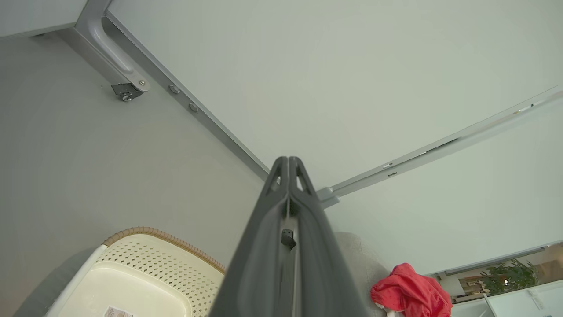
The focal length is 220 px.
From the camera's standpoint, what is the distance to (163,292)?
1.356 feet

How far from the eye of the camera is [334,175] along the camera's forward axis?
84.4 centimetres

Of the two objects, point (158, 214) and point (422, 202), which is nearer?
point (158, 214)

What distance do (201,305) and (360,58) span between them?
69.5cm

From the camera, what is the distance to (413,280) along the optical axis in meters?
0.488

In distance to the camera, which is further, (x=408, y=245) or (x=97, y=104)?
(x=408, y=245)

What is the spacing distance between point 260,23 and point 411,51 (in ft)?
1.312

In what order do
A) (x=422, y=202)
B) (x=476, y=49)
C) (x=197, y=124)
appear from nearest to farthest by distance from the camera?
(x=476, y=49), (x=197, y=124), (x=422, y=202)

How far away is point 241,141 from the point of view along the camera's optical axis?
780mm

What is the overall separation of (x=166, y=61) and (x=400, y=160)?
0.835m

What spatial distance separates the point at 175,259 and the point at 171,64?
52.6 cm

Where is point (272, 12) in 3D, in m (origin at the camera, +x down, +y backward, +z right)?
(-0.345, -0.524, -0.025)

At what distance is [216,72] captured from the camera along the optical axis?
2.065 feet

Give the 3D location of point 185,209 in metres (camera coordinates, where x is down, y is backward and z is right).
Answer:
(0.150, -0.565, -0.254)

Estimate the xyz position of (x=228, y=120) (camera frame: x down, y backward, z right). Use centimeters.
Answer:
(-10.7, -73.0, -18.0)

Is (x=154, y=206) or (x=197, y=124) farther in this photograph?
(x=197, y=124)

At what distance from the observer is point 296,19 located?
53.2 centimetres

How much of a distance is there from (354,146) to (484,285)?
4603 mm

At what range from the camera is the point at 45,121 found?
1.301 ft

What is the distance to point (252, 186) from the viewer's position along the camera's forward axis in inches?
33.37

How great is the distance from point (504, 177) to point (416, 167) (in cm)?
33.7

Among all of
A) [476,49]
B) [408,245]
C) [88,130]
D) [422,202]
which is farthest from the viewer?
[408,245]

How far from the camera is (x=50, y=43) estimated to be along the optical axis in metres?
0.458
